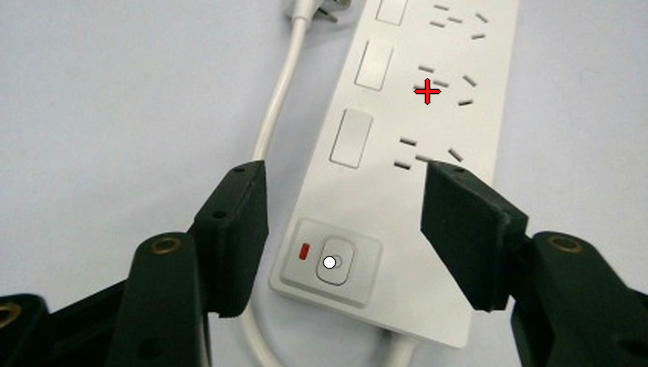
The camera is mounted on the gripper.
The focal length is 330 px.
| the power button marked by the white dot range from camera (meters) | 0.138 |
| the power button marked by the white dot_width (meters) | 0.013 |
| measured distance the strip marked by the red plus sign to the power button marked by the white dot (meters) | 0.100 |
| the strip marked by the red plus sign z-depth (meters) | 0.170 |
